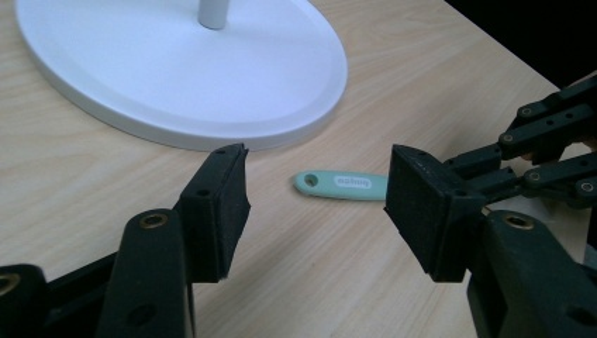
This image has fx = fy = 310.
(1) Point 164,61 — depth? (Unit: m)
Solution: 0.177 metres
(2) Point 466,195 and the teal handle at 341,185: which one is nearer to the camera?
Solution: Point 466,195
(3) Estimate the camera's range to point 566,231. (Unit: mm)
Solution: 238 millimetres
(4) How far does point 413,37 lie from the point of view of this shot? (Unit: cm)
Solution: 34.0 centimetres
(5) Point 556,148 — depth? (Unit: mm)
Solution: 202 millimetres
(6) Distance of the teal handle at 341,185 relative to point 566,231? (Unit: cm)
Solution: 20.2 centimetres
